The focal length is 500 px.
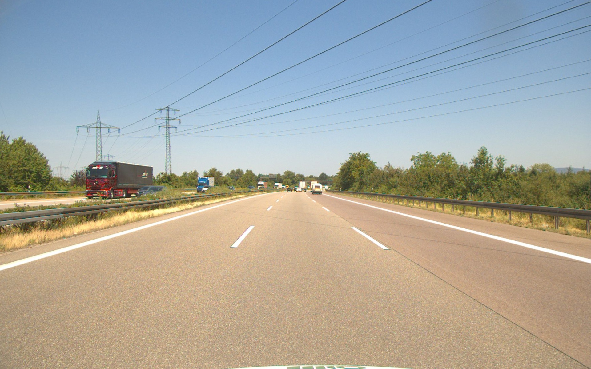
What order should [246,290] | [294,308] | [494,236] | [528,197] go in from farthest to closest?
[528,197] → [494,236] → [246,290] → [294,308]

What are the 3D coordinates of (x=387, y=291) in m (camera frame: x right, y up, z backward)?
(1.28, -1.54, -7.31)

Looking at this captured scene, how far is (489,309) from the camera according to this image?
626cm

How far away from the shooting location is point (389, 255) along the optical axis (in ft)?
36.2

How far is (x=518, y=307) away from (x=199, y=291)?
4.35m

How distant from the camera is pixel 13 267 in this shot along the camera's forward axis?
30.7ft

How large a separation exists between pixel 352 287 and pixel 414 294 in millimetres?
1055

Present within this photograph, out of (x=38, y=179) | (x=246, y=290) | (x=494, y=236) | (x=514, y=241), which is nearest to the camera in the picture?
(x=246, y=290)

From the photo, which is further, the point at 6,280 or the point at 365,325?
the point at 6,280

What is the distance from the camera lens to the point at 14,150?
193 feet

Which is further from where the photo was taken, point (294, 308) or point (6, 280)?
point (6, 280)

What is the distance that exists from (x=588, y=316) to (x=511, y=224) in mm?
15396

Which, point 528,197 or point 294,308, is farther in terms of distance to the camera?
point 528,197

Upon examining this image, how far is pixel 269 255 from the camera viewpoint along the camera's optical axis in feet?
35.6

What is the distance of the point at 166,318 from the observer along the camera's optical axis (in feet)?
18.8

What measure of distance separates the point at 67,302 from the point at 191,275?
2.37m

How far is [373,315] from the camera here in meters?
5.99

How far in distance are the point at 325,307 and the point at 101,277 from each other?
13.7 ft

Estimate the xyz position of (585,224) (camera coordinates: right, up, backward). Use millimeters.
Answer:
(11296, -1630, -19677)

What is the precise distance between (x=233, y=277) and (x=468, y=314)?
3.93m

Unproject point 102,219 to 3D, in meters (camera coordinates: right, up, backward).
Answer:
(-7.97, -1.44, -20.03)

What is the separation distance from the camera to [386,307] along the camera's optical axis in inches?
250

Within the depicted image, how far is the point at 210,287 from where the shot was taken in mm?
7406
